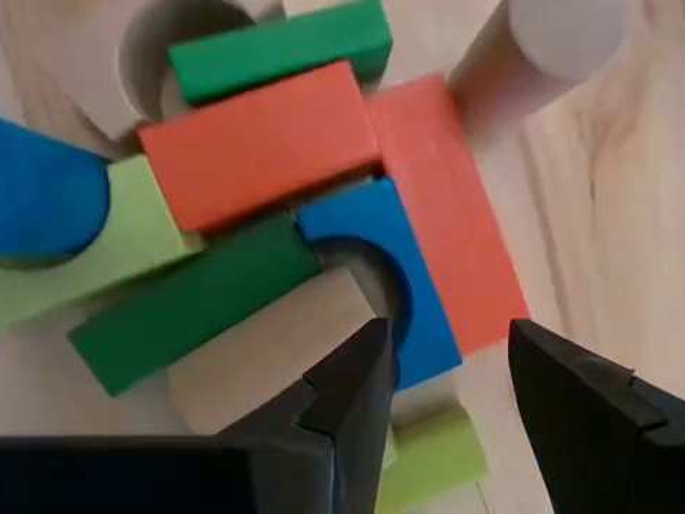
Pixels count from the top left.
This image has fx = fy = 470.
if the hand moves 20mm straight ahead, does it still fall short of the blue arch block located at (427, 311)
yes
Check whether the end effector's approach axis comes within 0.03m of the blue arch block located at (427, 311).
yes
